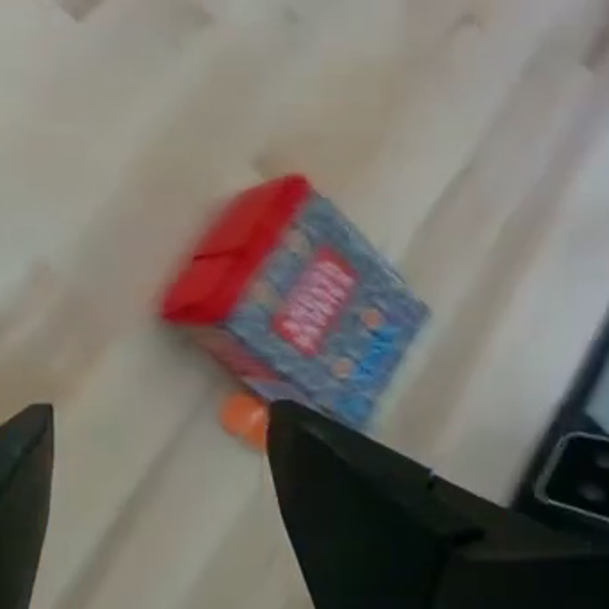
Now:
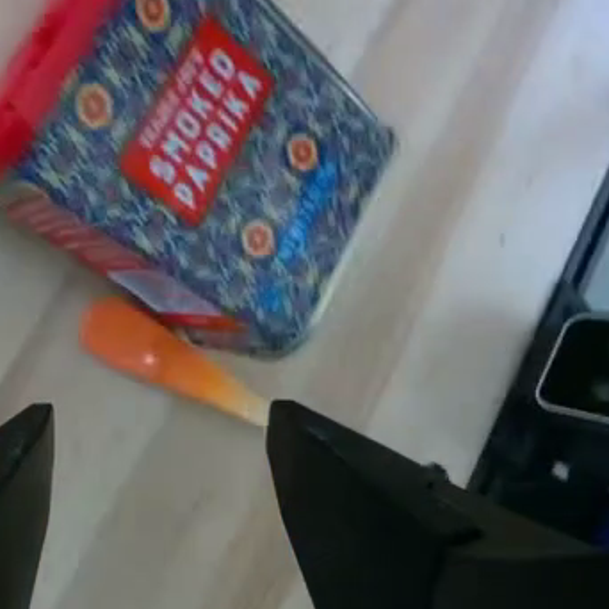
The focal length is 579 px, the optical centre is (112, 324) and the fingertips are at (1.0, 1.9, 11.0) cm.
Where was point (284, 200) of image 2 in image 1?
[360, 346]
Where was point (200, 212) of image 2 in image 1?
[313, 351]
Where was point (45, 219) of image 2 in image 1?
[221, 347]
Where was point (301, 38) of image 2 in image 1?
[376, 254]
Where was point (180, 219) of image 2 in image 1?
[301, 355]
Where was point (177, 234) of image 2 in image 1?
[299, 363]
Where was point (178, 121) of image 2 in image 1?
[303, 300]
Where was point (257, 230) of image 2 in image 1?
[343, 363]
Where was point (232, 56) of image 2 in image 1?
[336, 264]
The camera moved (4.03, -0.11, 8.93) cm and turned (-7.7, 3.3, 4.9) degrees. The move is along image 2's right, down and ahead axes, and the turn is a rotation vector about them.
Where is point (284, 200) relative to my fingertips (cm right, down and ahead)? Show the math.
Match in image 1: (360, 346)
Lens distortion: small
With the camera's turn undone = (360, 346) rotated by (7.7, -3.3, -4.9) degrees = (321, 249)
Shift in y = 249 − 200 = 49 px
Pixels from centre = 249 − 324 = -75 px
Depth = (focal length × move down − pixels from centre × move ahead) / shift = (579 × (-0.11) − (-75) × 8.93) / 49 = (-63.69 − (-669.75)) / 49 = 606.06 / 49 = 12.4 cm
Right of the camera = (x − centre x) × depth / focal length = (284 − 112) × 12.4 / 579 = 3.7 cm
Down from the camera = (y − centre y) × depth / focal length = (200 − 324) × 12.4 / 579 = -2.7 cm
Offset = (right, down, depth) − fingertips = (3.7, -2.7, 12.4) − (1.0, 1.9, 11.0) = (2.7, -4.6, 1.4) cm
Would the fingertips close on that exact spot? no
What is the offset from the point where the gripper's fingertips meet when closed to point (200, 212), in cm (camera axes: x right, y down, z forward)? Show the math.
Match in image 1: (313, 351)
Lens distortion: small
With the camera's turn undone = (313, 351) rotated by (7.7, -3.3, -4.9) degrees = (275, 258)
Shift in x = 275 − 200 = 75 px
Pixels from centre = 275 − 112 = 163 px
Depth = (focal length × move right − pixels from centre × move ahead) / shift = (579 × 4.03 − 163 × 8.93) / 75 = (2333.37 − 1455.59) / 75 = 877.78 / 75 = 11.7 cm
Right of the camera = (x − centre x) × depth / focal length = (200 − 112) × 11.7 / 579 = 1.8 cm
Down from the camera = (y − centre y) × depth / focal length = (212 − 324) × 11.7 / 579 = -2.3 cm
Offset = (right, down, depth) − fingertips = (1.8, -2.3, 11.7) − (1.0, 1.9, 11.0) = (0.8, -4.2, 0.7) cm
Would the fingertips close on that exact spot? no
